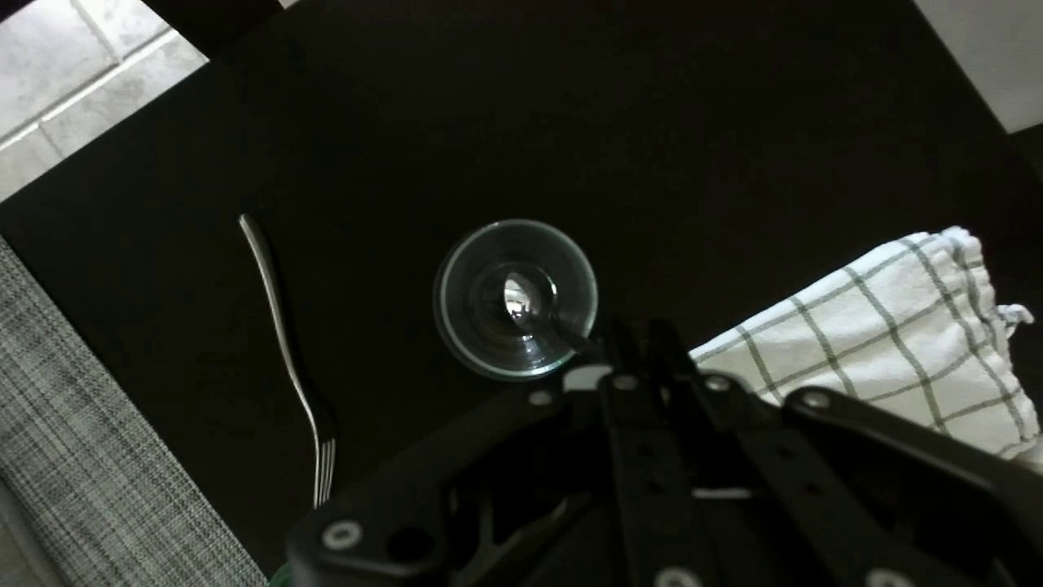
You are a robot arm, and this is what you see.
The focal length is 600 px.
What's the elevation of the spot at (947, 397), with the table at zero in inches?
about 1 inch

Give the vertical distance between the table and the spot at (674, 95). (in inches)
about 0 inches

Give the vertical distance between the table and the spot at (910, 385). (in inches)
about 1 inch

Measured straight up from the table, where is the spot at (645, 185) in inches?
about 0 inches

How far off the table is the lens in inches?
about 15 inches

